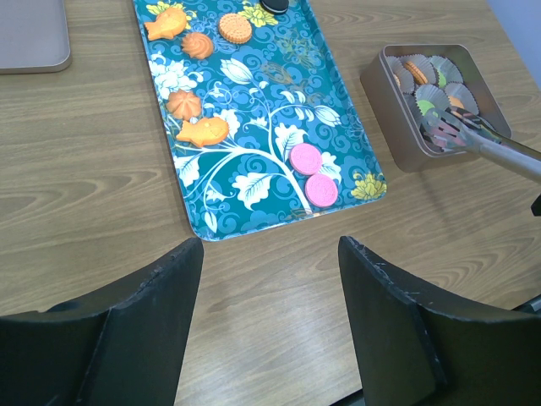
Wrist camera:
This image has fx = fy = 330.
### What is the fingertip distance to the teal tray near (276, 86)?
Approximately 361 millimetres.

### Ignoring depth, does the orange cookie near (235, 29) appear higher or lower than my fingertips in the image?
Higher.

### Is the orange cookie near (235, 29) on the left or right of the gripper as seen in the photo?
Left.

